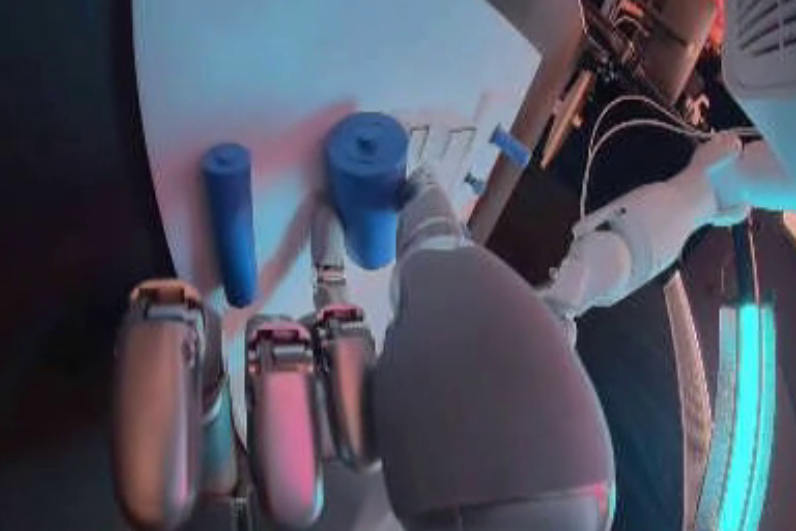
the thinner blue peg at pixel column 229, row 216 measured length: 4.8 cm
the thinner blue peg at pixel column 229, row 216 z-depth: 7.6 cm
